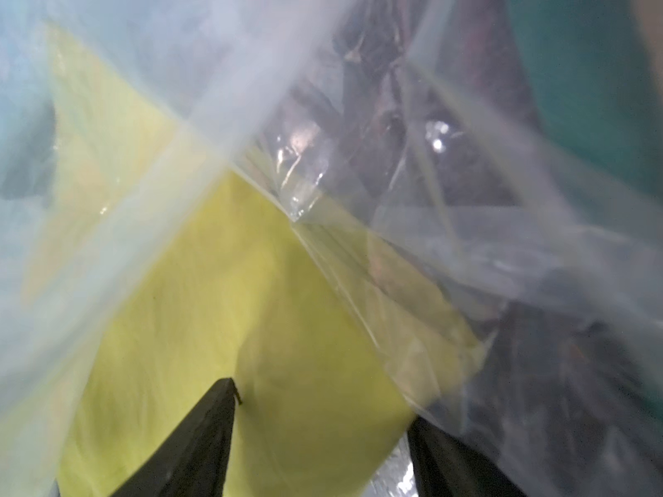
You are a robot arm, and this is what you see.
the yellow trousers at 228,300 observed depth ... 4.1 inches
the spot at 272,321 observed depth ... 3.8 inches
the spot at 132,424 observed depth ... 4.6 inches
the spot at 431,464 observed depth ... 3.2 inches
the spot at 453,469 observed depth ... 2.6 inches
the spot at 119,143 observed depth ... 4.1 inches
